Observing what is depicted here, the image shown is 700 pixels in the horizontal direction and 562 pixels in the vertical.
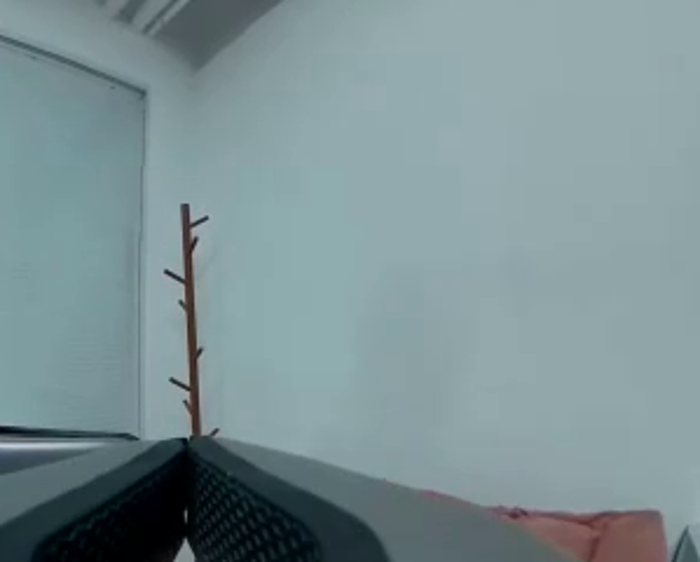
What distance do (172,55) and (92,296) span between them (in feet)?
4.22

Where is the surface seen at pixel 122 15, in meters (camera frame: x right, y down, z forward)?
(-0.930, -1.278, 1.156)

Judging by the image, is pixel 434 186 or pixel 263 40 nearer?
pixel 434 186

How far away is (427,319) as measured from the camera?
997mm

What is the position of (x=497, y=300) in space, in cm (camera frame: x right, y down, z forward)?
(36.6, 4.8, 92.3)

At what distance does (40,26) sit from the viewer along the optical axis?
81.6cm

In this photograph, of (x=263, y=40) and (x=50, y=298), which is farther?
(x=263, y=40)

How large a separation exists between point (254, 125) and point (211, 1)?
36.20 inches

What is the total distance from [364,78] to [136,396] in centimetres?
140.1

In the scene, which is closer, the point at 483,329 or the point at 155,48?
the point at 483,329

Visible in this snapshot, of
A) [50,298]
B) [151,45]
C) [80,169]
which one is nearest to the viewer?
[50,298]

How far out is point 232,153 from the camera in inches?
54.12

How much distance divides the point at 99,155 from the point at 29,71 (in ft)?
1.43

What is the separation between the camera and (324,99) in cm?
118.6

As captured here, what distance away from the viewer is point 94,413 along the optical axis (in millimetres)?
958

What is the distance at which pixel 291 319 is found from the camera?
1185 mm

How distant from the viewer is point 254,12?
137.8 centimetres

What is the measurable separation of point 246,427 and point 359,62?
1349mm

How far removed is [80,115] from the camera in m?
0.98

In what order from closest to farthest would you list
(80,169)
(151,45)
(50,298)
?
(50,298) → (80,169) → (151,45)

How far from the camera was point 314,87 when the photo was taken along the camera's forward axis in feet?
3.96

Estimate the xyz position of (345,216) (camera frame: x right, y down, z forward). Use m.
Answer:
(-0.010, -0.199, 1.126)

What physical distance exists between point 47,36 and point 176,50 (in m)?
0.69
